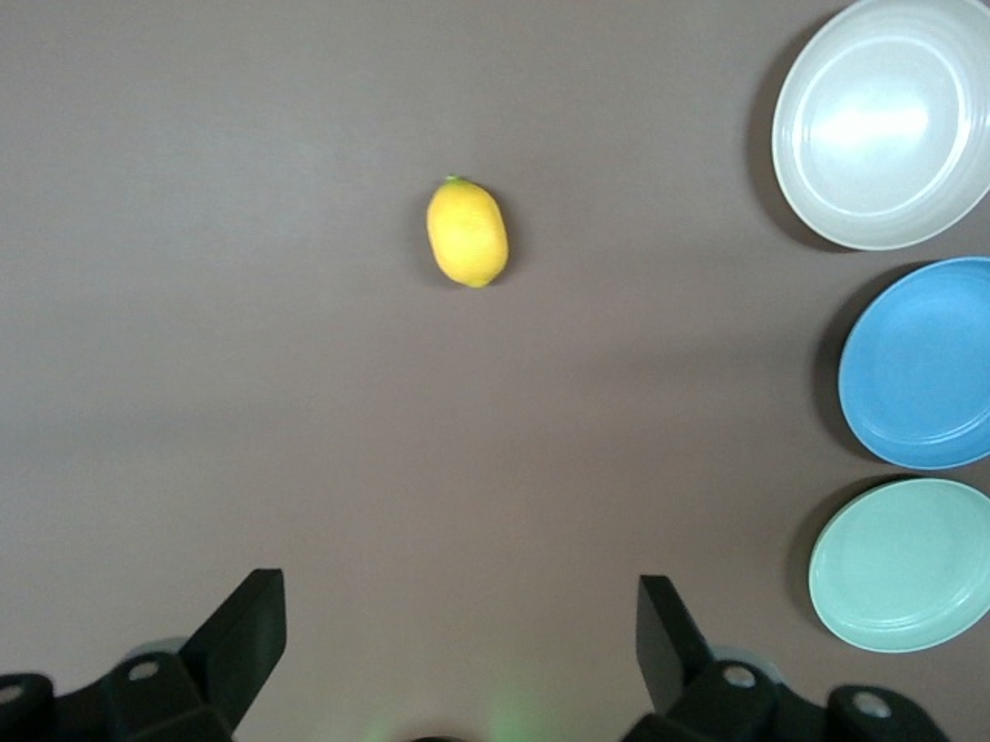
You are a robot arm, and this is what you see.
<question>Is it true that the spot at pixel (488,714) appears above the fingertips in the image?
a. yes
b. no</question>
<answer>b</answer>
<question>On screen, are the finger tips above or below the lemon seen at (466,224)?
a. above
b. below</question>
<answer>b</answer>
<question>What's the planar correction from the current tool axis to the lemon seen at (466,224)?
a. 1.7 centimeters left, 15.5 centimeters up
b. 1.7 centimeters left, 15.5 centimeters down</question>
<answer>a</answer>
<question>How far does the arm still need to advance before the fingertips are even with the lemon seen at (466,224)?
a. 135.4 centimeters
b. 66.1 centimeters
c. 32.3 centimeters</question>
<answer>c</answer>
